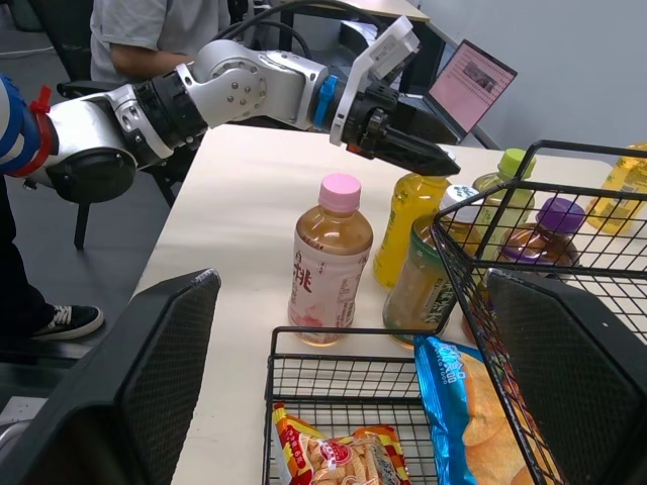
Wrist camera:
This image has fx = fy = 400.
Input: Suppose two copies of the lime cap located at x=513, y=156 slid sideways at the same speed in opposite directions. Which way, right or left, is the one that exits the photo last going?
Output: Left
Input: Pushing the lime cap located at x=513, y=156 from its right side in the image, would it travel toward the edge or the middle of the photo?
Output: The middle
